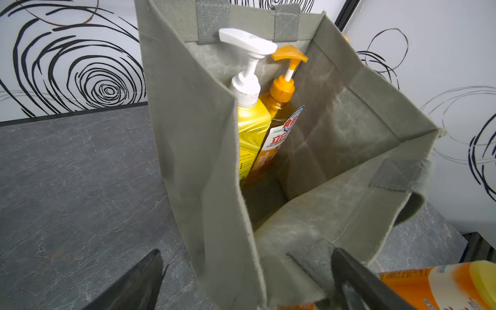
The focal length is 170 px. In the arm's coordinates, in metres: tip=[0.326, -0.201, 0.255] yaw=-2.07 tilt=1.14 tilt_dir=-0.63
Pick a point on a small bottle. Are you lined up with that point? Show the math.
Small bottle: at (276, 99)
Spot straight below the gripper: (208, 284)
Offset right in the image ≈ 0.059 m
Offset up in the image ≈ 0.207 m
Image right, in the arm's axes = (cos(yaw), sin(yaw)) = (cos(-2.07), sin(-2.07)) = (-0.479, -0.878)
Image up, in the arm's axes = (-sin(yaw), cos(yaw)) = (0.878, -0.479)
Move = offset right × image right + offset up × image up = 0.059 × (-0.479, -0.878) + 0.207 × (0.878, -0.479) = (0.153, -0.151) m
Target = tip + move = (0.326, -0.201) + (0.153, -0.151) = (0.479, -0.352) m
Distance to move = √(0.153² + (-0.151)²) = 0.215 m
Lined up (within 0.02 m)? 0.215 ≥ 0.02, so no
